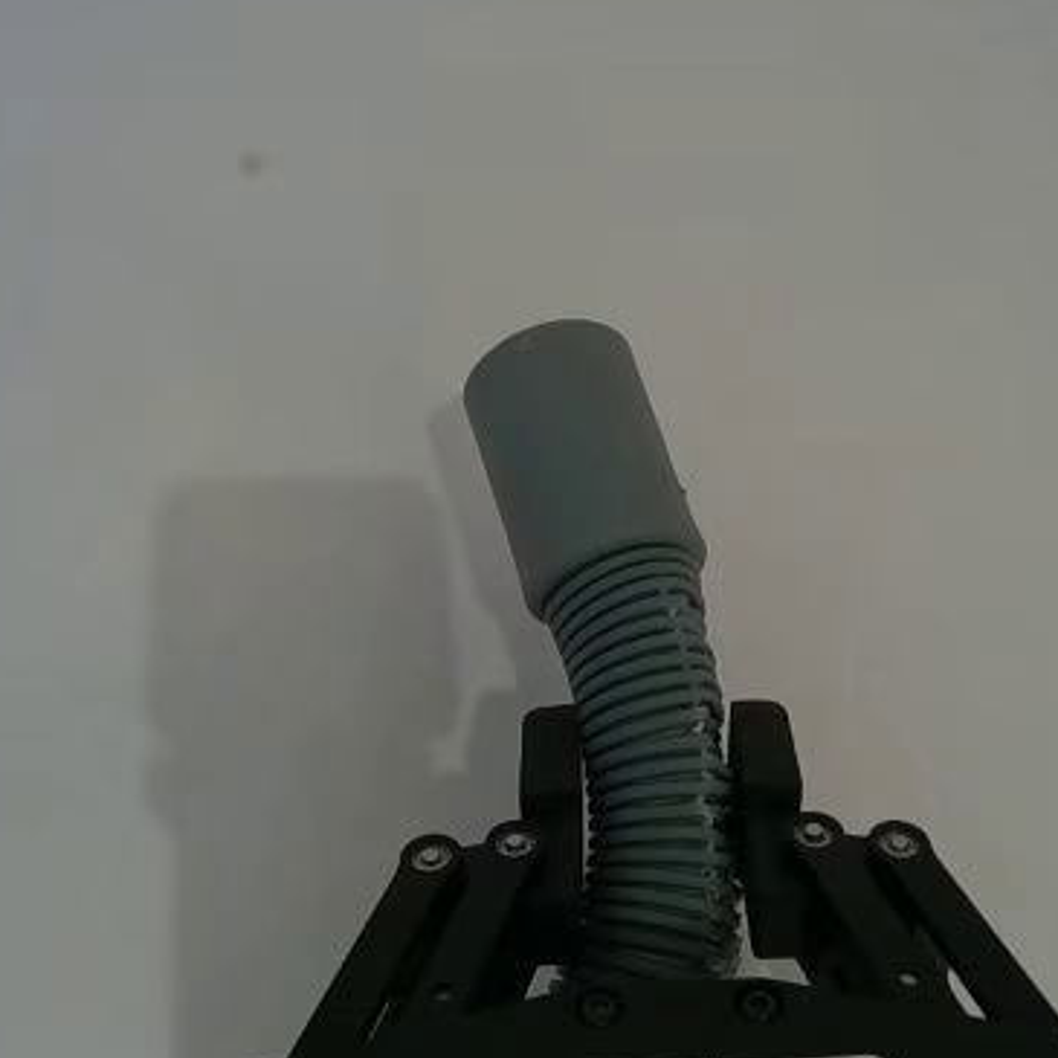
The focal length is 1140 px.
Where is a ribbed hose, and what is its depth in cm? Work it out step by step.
Location: (624, 615)
Edge pixels: (587, 769), (723, 756)
Size in the image = √((723 - 587)² + (769 - 756)²) = 137 px
Physical size ≈ 1.9 cm
Depth = focal length · physical size / size in the image = 1140 · 1.9 / 137 = 15.8 cm
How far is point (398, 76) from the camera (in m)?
0.265
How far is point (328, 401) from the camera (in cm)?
22.4
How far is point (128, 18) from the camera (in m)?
0.262
